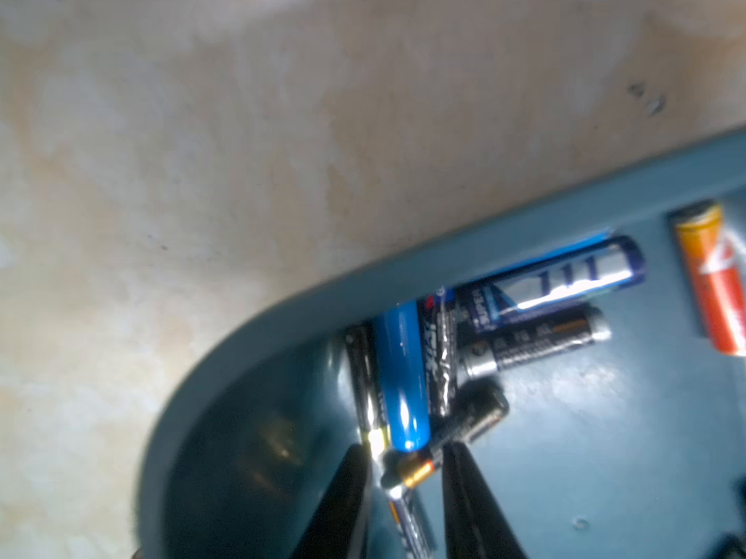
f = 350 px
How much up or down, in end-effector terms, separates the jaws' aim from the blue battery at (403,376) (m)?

up 0.015

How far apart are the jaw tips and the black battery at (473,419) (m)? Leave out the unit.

0.025

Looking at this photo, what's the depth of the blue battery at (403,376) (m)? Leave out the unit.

0.101

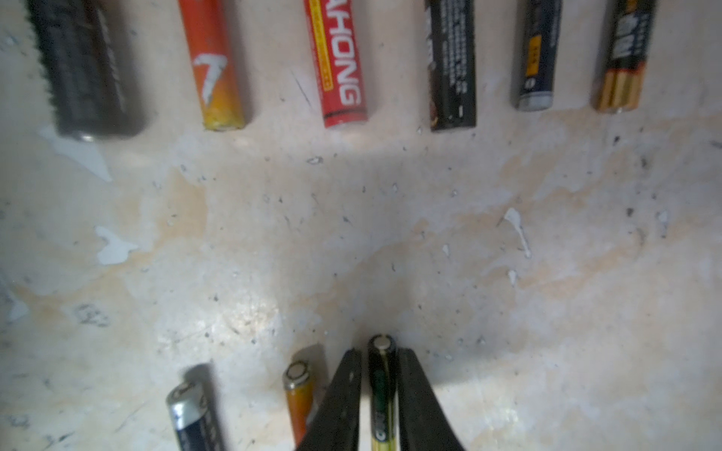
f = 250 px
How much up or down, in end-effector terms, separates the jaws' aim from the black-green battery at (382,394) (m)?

down 0.003

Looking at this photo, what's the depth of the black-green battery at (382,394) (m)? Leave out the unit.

0.090

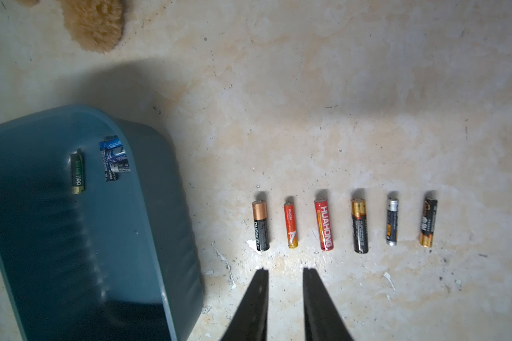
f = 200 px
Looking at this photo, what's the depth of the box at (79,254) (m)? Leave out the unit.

0.235

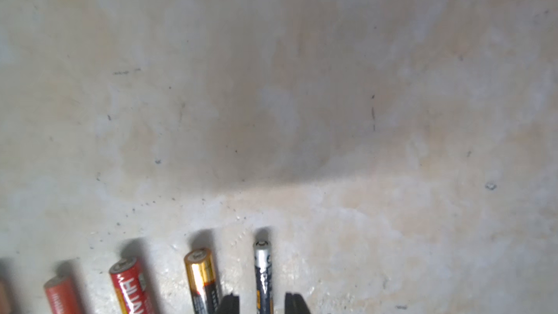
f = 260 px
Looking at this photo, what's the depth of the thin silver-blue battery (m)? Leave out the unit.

0.137

